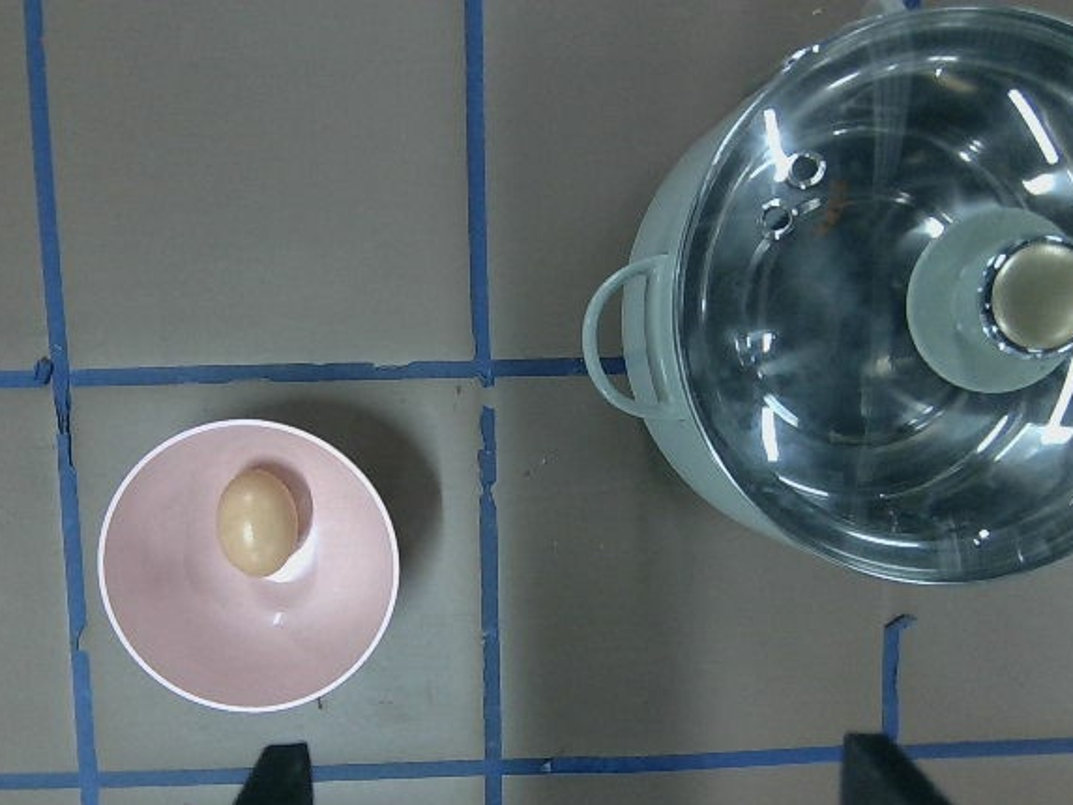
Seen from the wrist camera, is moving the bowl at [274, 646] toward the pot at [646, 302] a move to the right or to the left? right
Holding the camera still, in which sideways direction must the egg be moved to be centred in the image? right
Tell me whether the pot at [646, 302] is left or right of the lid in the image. left
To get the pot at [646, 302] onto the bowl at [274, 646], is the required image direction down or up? down
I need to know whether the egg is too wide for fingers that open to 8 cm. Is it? no
